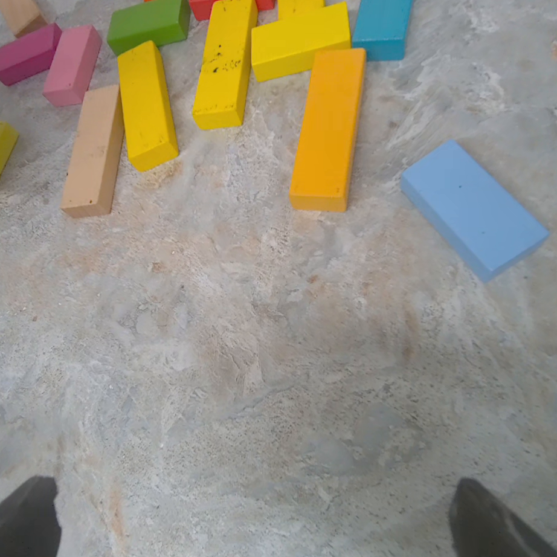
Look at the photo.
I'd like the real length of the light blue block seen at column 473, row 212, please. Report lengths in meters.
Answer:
About 0.061 m.
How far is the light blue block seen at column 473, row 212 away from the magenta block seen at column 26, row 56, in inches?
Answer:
About 14.1 in.
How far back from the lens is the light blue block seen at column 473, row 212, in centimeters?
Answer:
About 18.3 cm.
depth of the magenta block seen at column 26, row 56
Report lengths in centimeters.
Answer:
About 34.2 cm.
